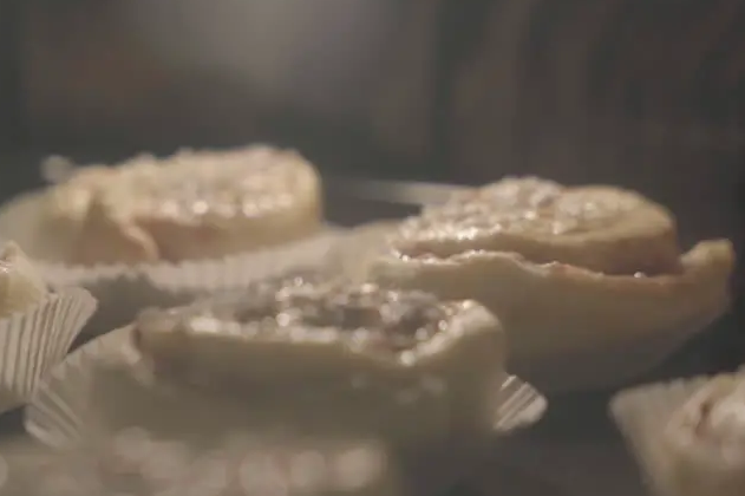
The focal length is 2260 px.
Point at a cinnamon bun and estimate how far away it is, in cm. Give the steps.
Location: (335, 356)
Edge pixels: (132, 338), (504, 371)
Size in pixels = sqrt((504 - 132)^2 + (371 - 338)^2) = 373 px
Actual size: about 6.3 cm
Distance = focal length * actual size / size in pixels = 2260 * 6.3 / 373 = 38.2 cm
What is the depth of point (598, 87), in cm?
54.7
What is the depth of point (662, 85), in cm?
54.1
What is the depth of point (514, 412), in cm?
39.7
